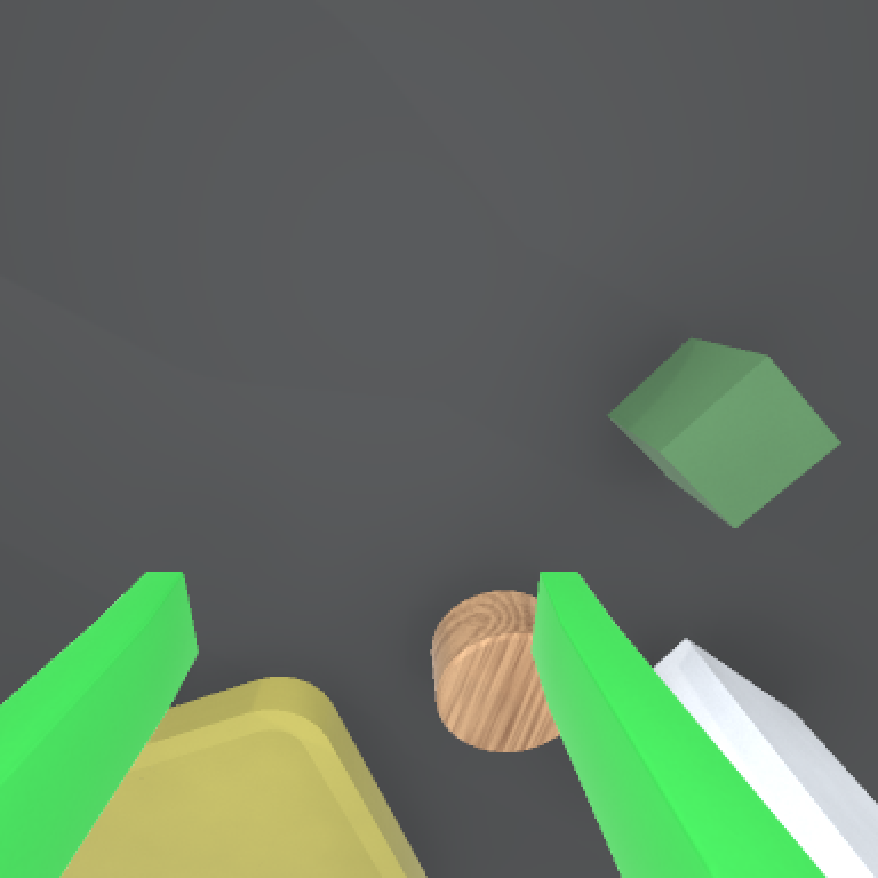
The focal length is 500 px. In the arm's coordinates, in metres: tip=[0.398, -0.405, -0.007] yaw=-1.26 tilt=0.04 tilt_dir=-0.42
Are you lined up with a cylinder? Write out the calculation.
Cylinder: pixel (490, 673)
Going straight down, the gripper lands at: (370, 533)
Error right in the picture ≈ 0.032 m
Error up in the picture ≈ -0.031 m
Picture right, in the arm's axes = (cos(yaw), sin(yaw)) = (cos(-1.26), sin(-1.26)) = (0.306, -0.952)
Picture up, in the arm's axes = (-sin(yaw), cos(yaw)) = (0.952, 0.306)
Move = error right · picture right + error up · picture up = 0.032 · (0.306, -0.952) + (-0.031) · (0.952, 0.306) = (-0.020, -0.040) m
Target = tip + move = (0.398, -0.405) + (-0.020, -0.040) = (0.378, -0.445) m
Distance to move = √((-0.020)² + (-0.040)²) = 0.045 m
Lined up (within 0.02 m)? 0.045 ≥ 0.02, so no
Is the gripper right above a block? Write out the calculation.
Block: pixel (723, 426)
Going straight down, the gripper lands at: (370, 533)
Error right in the picture ≈ 0.077 m
Error up in the picture ≈ 0.040 m
Picture right, in the arm's axes = (cos(yaw), sin(yaw)) = (cos(-1.26), sin(-1.26)) = (0.306, -0.952)
Picture up, in the arm's axes = (-sin(yaw), cos(yaw)) = (0.952, 0.306)
Move = error right · picture right + error up · picture up = 0.077 · (0.306, -0.952) + 0.040 · (0.952, 0.306) = (0.062, -0.061) m
Target = tip + move = (0.398, -0.405) + (0.062, -0.061) = (0.460, -0.466) m
Distance to move = √(0.062² + (-0.061)²) = 0.087 m
Lined up (within 0.02 m)? 0.087 ≥ 0.02, so no
